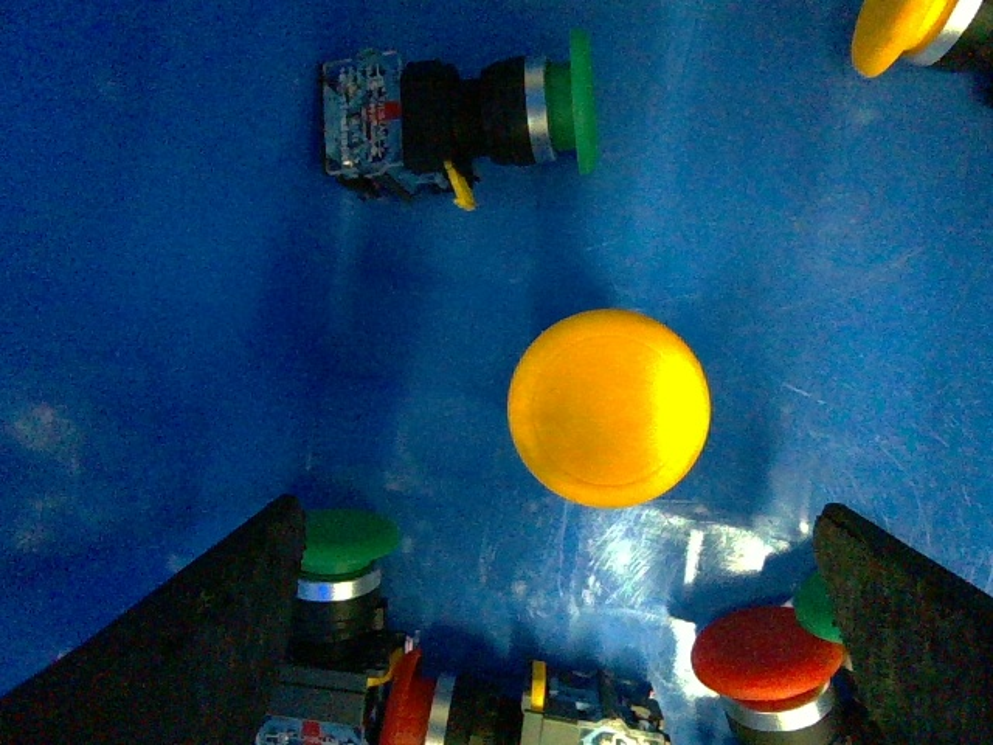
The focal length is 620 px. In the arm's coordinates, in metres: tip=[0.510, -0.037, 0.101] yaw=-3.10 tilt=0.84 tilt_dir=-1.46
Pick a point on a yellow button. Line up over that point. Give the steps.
Yellow button: at (608, 408)
Spot straight below the gripper: (540, 545)
Offset right in the picture ~ 0.011 m
Offset up in the picture ~ 0.020 m
Picture right, in the arm's axes = (cos(yaw), sin(yaw)) = (cos(-3.10), sin(-3.10)) = (-0.999, -0.042)
Picture up, in the arm's axes = (-sin(yaw), cos(yaw)) = (0.042, -0.999)
Move = offset right * picture right + offset up * picture up = 0.011 * (-0.999, -0.042) + 0.020 * (0.042, -0.999) = (-0.010, -0.020) m
Goal = tip + move = (0.510, -0.037) + (-0.010, -0.020) = (0.500, -0.057) m
Distance to move = sqrt((-0.010)**2 + (-0.020)**2) = 0.022 m
Lined up before the move (within 0.02 m)? 0.022 >= 0.02, so no
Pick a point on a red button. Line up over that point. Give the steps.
Red button: at (768, 652)
Spot straight below the gripper: (540, 545)
Offset right in the picture ~ 0.059 m
Offset up in the picture ~ -0.027 m
Picture right, in the arm's axes = (cos(yaw), sin(yaw)) = (cos(-3.10), sin(-3.10)) = (-0.999, -0.042)
Picture up, in the arm's axes = (-sin(yaw), cos(yaw)) = (0.042, -0.999)
Move = offset right * picture right + offset up * picture up = 0.059 * (-0.999, -0.042) + (-0.027) * (0.042, -0.999) = (-0.060, 0.024) m
Goal = tip + move = (0.510, -0.037) + (-0.060, 0.024) = (0.450, -0.013) m
Distance to move = sqrt((-0.060)**2 + 0.024**2) = 0.065 m
Lined up before the move (within 0.02 m)? 0.065 >= 0.02, so no
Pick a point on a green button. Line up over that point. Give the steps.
Green button: at (464, 117)
Spot straight below the gripper: (540, 545)
Offset right in the picture ~ -0.022 m
Offset up in the picture ~ 0.107 m
Picture right, in the arm's axes = (cos(yaw), sin(yaw)) = (cos(-3.10), sin(-3.10)) = (-0.999, -0.042)
Picture up, in the arm's axes = (-sin(yaw), cos(yaw)) = (0.042, -0.999)
Move = offset right * picture right + offset up * picture up = -0.022 * (-0.999, -0.042) + 0.107 * (0.042, -0.999) = (0.026, -0.106) m
Goal = tip + move = (0.510, -0.037) + (0.026, -0.106) = (0.536, -0.143) m
Distance to move = sqrt(0.026**2 + (-0.106)**2) = 0.109 m
Lined up before the move (within 0.02 m)? 0.109 >= 0.02, so no
